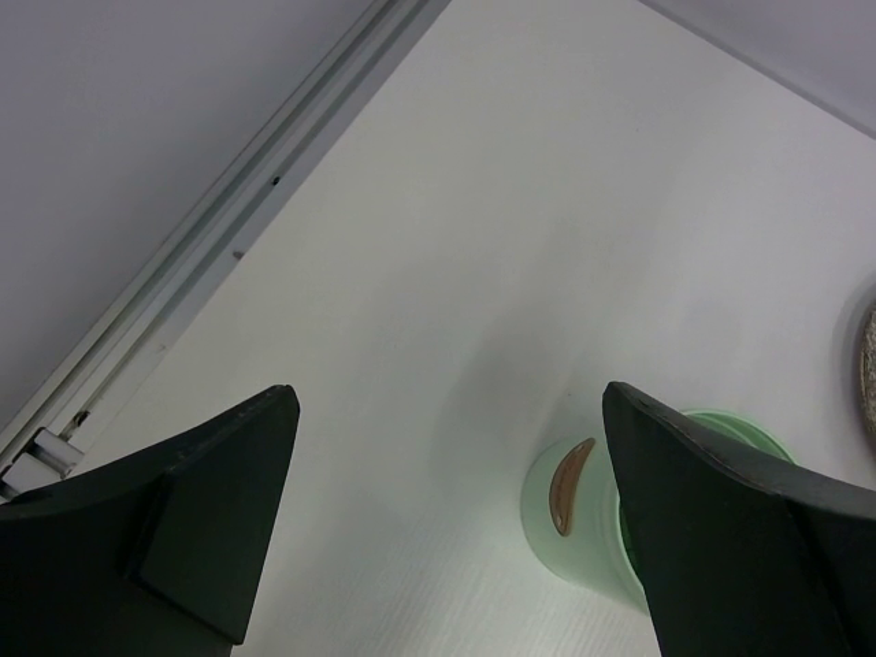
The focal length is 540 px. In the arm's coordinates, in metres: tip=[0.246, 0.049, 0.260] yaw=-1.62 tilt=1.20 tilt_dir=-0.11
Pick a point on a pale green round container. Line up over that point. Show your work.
Pale green round container: pixel (591, 557)
Where the gripper would land: (395, 466)
Offset right in the picture ~ 0.093 m
Offset up in the picture ~ -0.053 m
Picture right, in the arm's axes = (cos(yaw), sin(yaw)) = (cos(-1.62), sin(-1.62)) = (-0.049, -0.999)
Picture up, in the arm's axes = (-sin(yaw), cos(yaw)) = (0.999, -0.049)
Move = offset right * picture right + offset up * picture up = 0.093 * (-0.049, -0.999) + (-0.053) * (0.999, -0.049) = (-0.058, -0.090) m
Goal = tip + move = (0.246, 0.049) + (-0.058, -0.090) = (0.188, -0.041) m
Length of the move = sqrt((-0.058)**2 + (-0.090)**2) = 0.107 m
Lined up already (within 0.02 m)? 0.107 >= 0.02, so no
